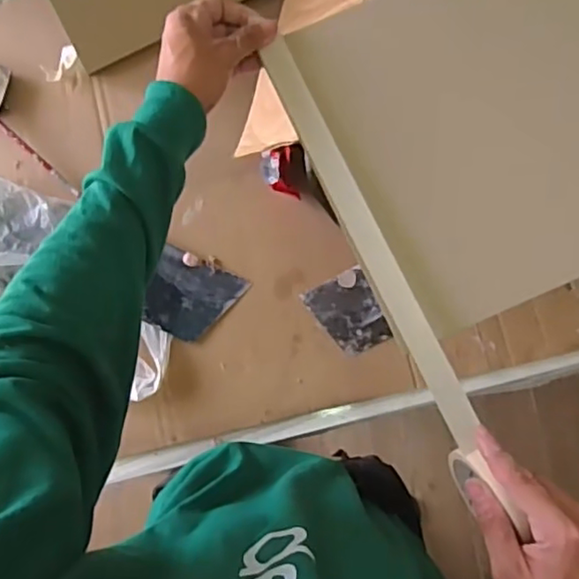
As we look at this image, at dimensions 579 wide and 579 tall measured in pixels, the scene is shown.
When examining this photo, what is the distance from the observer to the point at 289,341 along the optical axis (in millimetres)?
741

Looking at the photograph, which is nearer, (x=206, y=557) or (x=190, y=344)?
(x=206, y=557)

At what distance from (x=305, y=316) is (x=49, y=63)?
1.511ft

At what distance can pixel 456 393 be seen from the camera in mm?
500

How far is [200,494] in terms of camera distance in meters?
0.553

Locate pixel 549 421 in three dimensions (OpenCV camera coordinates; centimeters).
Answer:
(65.4, 34.0, 162.3)

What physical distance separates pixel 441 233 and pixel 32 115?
1.735ft

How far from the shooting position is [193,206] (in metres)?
0.772

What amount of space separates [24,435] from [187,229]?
459mm

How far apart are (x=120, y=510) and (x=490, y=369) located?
0.464 metres

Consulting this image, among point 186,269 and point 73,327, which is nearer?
point 73,327

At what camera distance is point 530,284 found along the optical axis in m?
0.569

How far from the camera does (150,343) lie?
718 mm

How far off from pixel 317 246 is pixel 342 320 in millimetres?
101

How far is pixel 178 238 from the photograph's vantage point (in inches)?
29.68

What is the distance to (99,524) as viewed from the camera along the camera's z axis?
68.6cm

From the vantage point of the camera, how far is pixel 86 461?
402 mm

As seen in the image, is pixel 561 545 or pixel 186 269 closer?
pixel 561 545

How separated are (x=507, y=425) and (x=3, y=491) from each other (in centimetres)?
140.6

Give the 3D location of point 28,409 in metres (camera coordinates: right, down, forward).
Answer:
(-0.155, 0.072, 0.351)

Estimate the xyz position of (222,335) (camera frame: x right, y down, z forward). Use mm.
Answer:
(-83, 57, 740)
